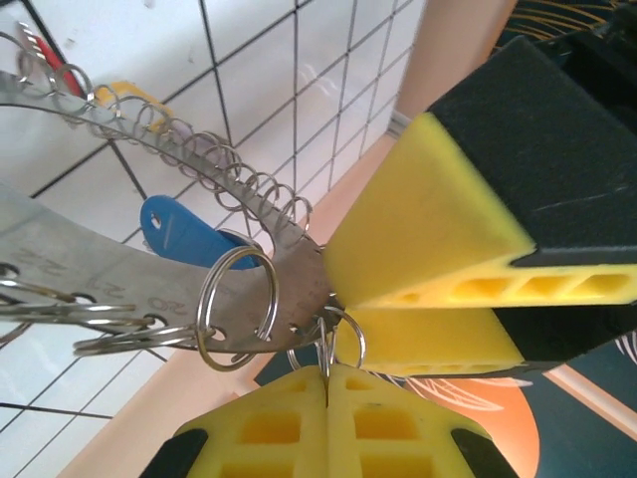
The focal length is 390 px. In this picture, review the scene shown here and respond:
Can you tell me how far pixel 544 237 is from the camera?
6.2cm

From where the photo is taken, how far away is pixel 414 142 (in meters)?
0.075

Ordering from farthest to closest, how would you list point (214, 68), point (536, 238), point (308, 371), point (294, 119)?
point (294, 119) > point (214, 68) > point (308, 371) > point (536, 238)

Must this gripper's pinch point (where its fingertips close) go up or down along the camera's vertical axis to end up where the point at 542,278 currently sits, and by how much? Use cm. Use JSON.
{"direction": "up", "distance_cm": 2.8}

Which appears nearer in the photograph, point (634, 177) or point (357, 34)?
point (634, 177)

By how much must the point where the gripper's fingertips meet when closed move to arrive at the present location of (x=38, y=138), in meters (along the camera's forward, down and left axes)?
(0.133, -0.095, 0.164)

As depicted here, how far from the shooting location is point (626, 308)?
0.355 ft

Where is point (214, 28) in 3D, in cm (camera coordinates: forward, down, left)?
(28.3, -15.6, 7.5)

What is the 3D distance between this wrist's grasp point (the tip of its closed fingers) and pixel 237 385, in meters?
0.573

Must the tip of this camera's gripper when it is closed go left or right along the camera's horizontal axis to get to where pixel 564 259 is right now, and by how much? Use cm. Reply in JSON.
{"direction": "right", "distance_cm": 3.9}

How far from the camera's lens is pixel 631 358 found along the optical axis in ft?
2.162

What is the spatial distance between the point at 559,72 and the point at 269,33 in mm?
309

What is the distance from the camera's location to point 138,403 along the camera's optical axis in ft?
1.910

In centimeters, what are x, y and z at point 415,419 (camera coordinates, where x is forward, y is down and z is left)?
(6.6, 3.0, -1.6)

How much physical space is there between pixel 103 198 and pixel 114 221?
0.030 metres

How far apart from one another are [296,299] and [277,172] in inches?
16.40

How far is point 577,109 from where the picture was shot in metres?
0.074

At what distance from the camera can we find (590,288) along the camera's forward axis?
7.9 cm

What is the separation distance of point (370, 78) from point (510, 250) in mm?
572

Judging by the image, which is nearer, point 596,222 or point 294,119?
point 596,222

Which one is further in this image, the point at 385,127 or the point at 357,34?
the point at 385,127

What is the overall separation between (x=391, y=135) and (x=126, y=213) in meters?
0.658

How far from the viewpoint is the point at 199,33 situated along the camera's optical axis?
27.5 cm

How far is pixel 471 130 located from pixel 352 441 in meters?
0.058

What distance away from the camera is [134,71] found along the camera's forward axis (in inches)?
9.87

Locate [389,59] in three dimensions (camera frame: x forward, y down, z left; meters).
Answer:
(0.596, -0.280, -0.109)

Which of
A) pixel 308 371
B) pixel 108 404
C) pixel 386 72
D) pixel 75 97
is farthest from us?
pixel 386 72
